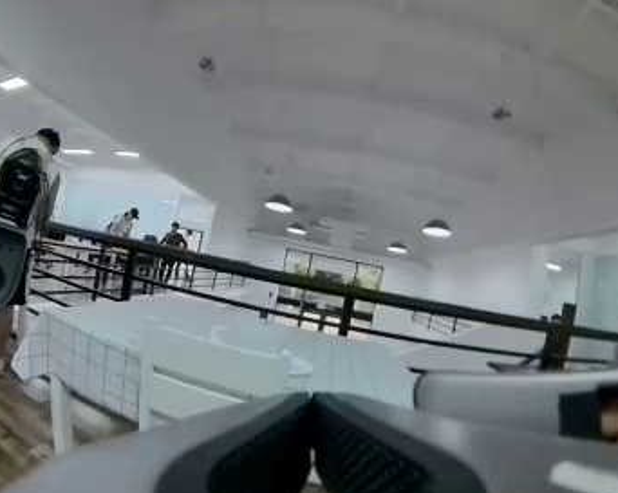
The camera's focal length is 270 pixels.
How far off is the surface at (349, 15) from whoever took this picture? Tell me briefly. Approximately 2.19 m.
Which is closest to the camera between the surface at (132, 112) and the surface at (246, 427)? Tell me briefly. The surface at (246, 427), I think.
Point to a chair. (206, 371)
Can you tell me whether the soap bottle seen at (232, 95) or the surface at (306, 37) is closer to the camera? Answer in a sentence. No soap bottle in view, so I can't say.
